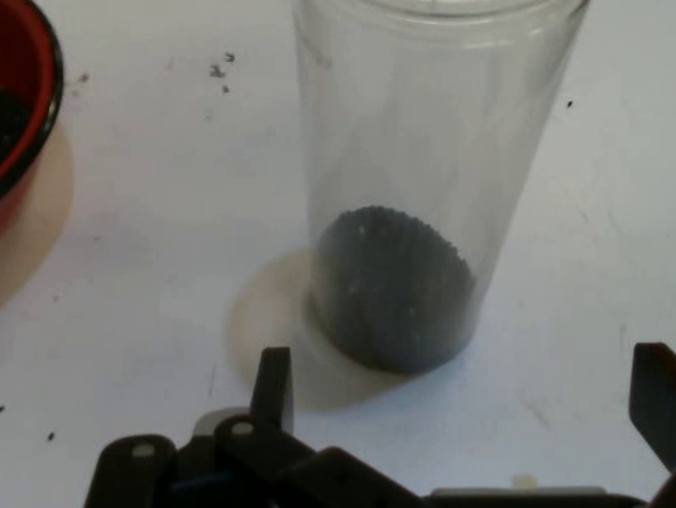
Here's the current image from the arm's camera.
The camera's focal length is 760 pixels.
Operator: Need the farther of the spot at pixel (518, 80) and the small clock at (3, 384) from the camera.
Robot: no small clock in view
Operator: How far is it from the jar at (428, 173) over to the spot at pixel (571, 119) (inches)?
Robot: 7.4
Operator: how far apart the spot at pixel (12, 225) and the spot at pixel (148, 317)
In inches, please.
Robot: 3.0
Operator: Please report the distance between the lens and the spot at pixel (662, 423). In inches, please.
Robot: 6.3
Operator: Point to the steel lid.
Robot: no steel lid in this image
